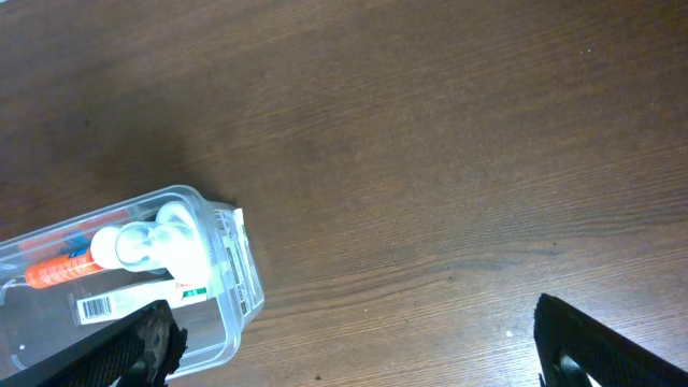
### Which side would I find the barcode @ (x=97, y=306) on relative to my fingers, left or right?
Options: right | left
left

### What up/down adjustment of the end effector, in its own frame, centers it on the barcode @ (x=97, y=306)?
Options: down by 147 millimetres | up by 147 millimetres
down by 147 millimetres

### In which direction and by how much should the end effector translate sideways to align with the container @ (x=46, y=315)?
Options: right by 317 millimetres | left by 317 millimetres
left by 317 millimetres

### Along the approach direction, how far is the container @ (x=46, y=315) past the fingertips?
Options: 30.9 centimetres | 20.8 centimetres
20.8 centimetres

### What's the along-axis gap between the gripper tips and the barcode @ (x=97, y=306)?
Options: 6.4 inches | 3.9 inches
6.4 inches

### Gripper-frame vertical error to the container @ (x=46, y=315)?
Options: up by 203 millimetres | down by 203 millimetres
down by 203 millimetres

